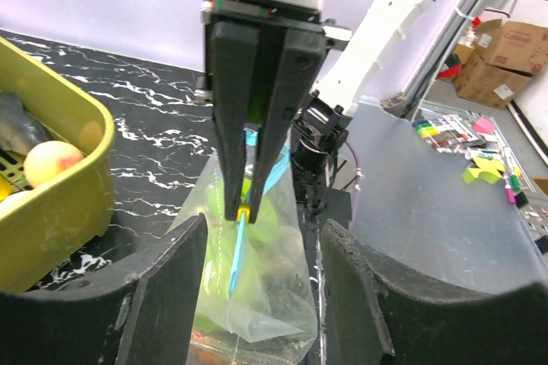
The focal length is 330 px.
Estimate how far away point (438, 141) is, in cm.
74.4
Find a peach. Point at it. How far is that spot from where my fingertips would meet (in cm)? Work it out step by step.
Where the fingertips would meet: pixel (262, 227), depth ≈ 14.9 cm
Peach: pixel (51, 157), depth ≈ 41.0 cm
Forward = object depth - fingertip depth = 41.0 - 14.9 = 26.1 cm
Right of the fingertips ≈ -26.9 cm
Down from the fingertips ≈ -5.4 cm
Distance = √(forward² + right² + down²) = √(26.1² + (-26.9)² + (-5.4)²) = 37.9 cm
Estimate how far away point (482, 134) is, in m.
0.787
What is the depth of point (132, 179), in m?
0.527
